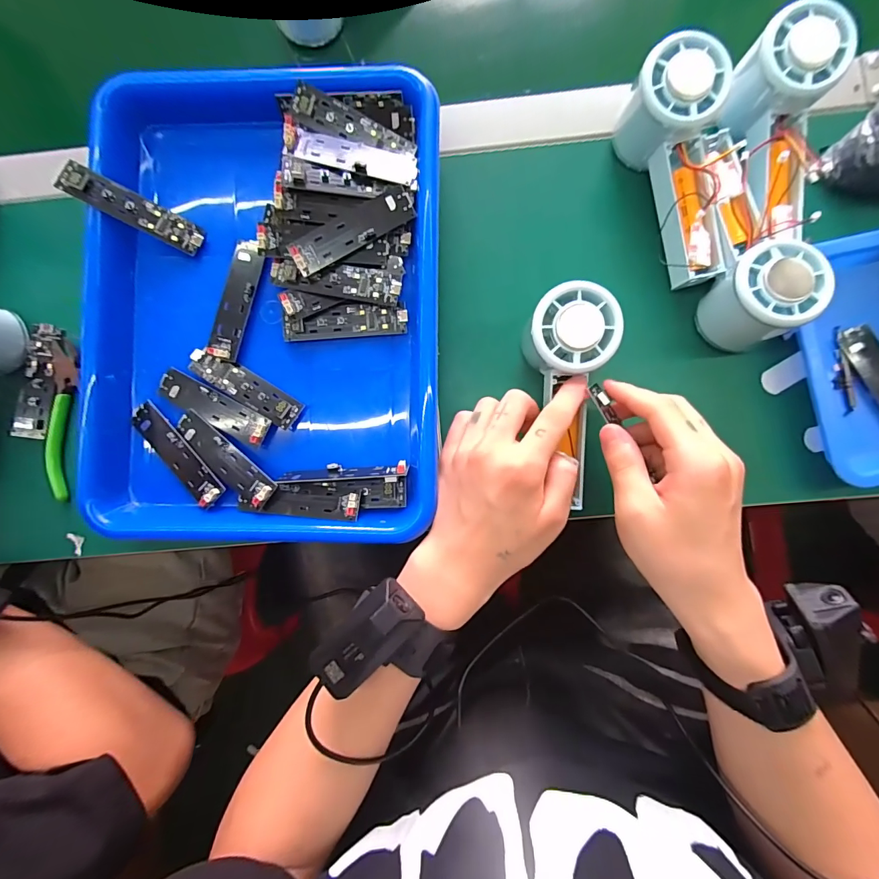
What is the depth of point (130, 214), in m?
0.296
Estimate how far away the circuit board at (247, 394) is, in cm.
30.5
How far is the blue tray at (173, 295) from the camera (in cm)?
30.1
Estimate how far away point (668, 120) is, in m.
0.273
